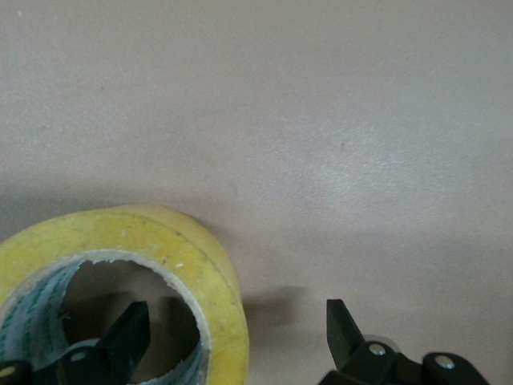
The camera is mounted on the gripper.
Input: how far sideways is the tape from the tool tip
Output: left: 0.026 m
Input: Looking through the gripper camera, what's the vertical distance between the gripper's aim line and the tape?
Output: up: 0.051 m
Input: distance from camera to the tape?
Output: 0.108 m
